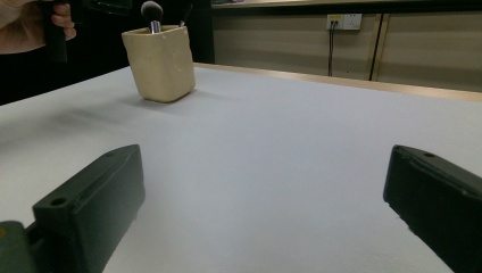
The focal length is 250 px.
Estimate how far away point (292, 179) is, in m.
0.227
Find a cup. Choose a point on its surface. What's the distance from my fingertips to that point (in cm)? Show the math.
Where the fingertips would meet: at (260, 150), depth ≈ 11.2 cm
Cup: at (159, 56), depth ≈ 36.3 cm
Forward = object depth - fingertip depth = 36.3 - 11.2 = 25.1 cm
Right of the fingertips ≈ -12.8 cm
Down from the fingertips ≈ -12.4 cm
Distance = sqrt(forward^2 + right^2 + down^2) = sqrt(25.1^2 + (-12.8)^2 + (-12.4)^2) = 30.8 cm
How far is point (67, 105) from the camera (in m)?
0.435
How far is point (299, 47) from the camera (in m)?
1.483
